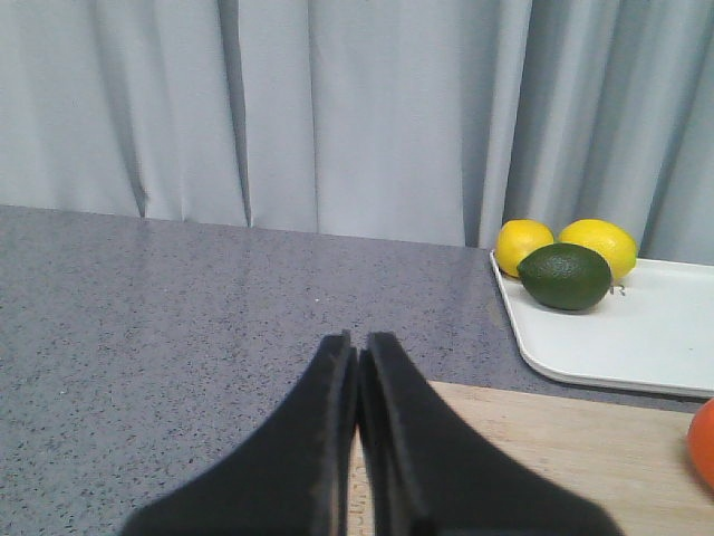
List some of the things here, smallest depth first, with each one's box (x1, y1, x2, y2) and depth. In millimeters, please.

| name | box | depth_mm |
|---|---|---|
| wooden cutting board | [348, 382, 714, 536] | 340 |
| white tray | [491, 252, 714, 398] | 516 |
| yellow lemon | [558, 219, 638, 281] | 583 |
| yellow lemon | [494, 219, 554, 278] | 589 |
| gray curtain | [0, 0, 714, 264] | 643 |

